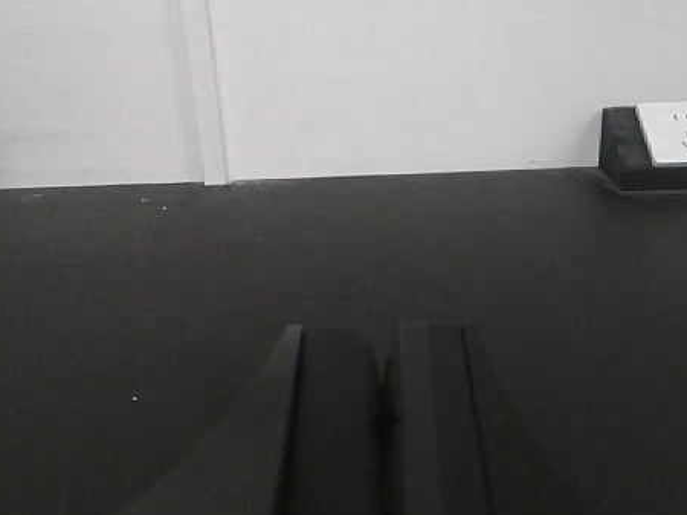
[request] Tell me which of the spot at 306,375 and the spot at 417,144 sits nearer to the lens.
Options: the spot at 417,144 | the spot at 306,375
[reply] the spot at 306,375
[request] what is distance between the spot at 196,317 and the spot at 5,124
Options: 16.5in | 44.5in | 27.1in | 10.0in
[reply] 16.5in
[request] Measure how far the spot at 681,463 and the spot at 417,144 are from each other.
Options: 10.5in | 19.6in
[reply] 19.6in
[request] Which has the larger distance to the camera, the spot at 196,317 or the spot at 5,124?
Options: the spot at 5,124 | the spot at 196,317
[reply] the spot at 5,124
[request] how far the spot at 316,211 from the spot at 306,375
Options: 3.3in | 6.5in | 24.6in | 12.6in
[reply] 24.6in
